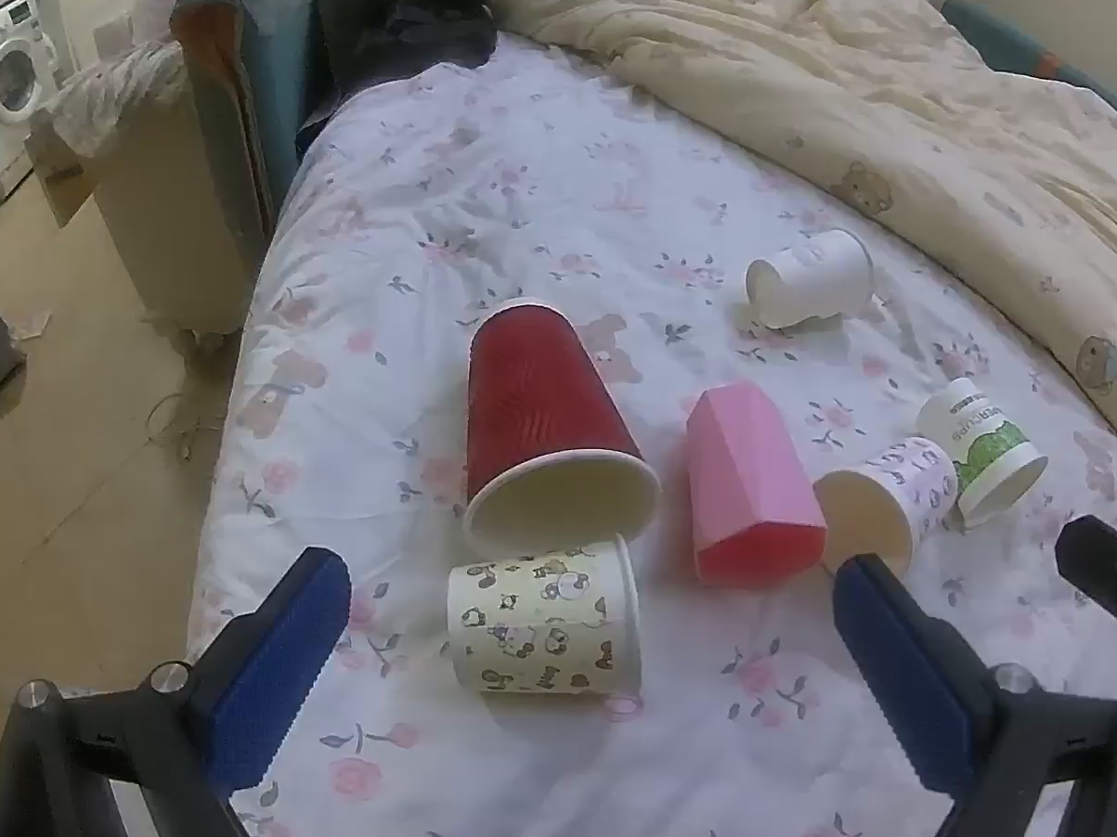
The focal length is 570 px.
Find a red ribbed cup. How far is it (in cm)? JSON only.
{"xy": [557, 472], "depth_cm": 22.2}
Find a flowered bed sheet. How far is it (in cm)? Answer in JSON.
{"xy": [727, 820], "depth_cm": 19.2}
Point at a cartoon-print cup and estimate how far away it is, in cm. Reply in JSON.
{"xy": [531, 624], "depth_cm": 19.5}
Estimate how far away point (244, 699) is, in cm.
6.5
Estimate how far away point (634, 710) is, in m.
0.226
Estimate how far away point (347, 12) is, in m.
0.518
